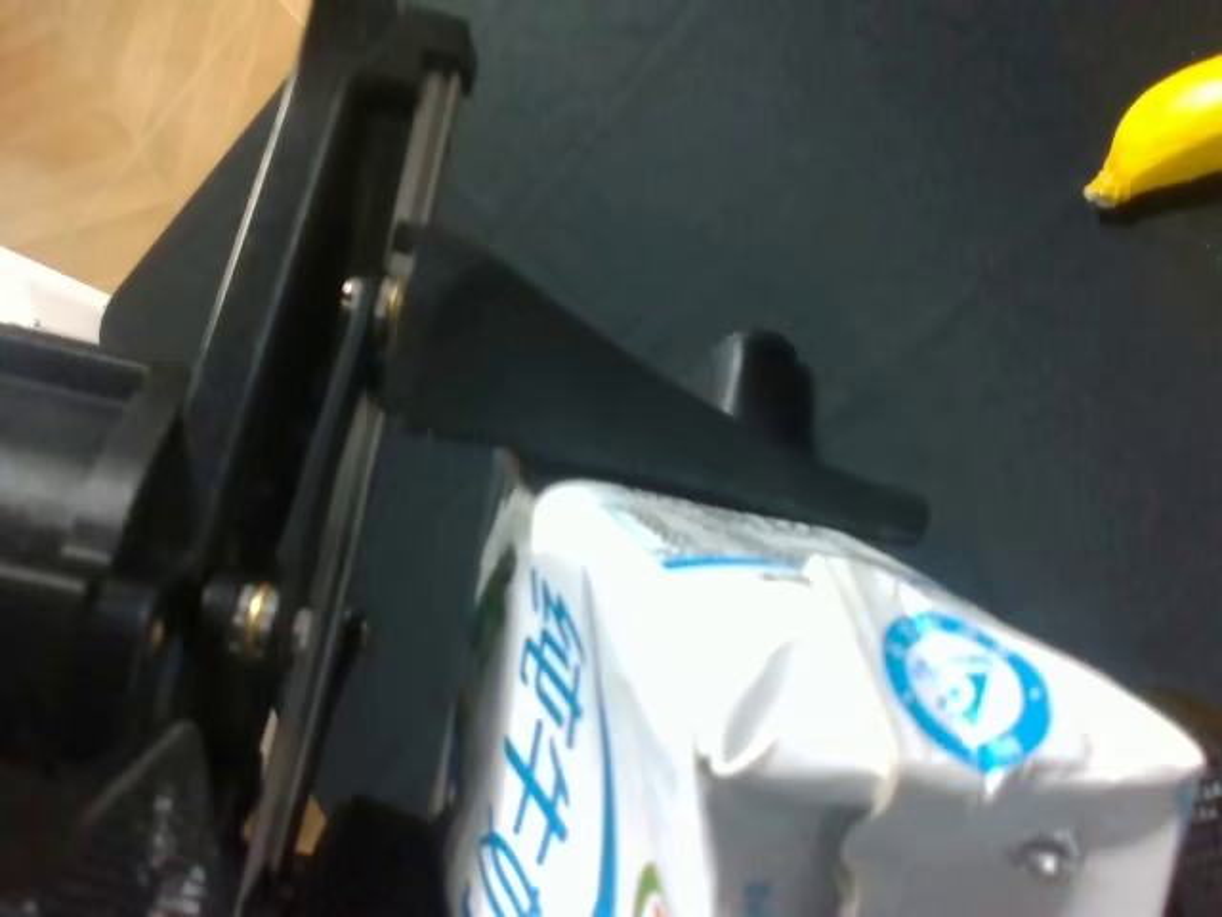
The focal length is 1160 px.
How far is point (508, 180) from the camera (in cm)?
54.8
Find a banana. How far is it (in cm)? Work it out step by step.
Position in the image: (1169, 138)
Opposite edges: (1142, 94), (1173, 184)
Apparent size = √((1173 - 1142)² + (184 - 94)²) = 95 px
Actual size ≈ 3.0 cm
Depth = focal length · actual size / apparent size = 1160 · 3.0 / 95 = 36.6 cm
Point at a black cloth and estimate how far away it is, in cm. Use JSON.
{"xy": [846, 176], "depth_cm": 45.0}
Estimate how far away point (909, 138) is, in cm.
44.0
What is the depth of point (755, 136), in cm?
47.9
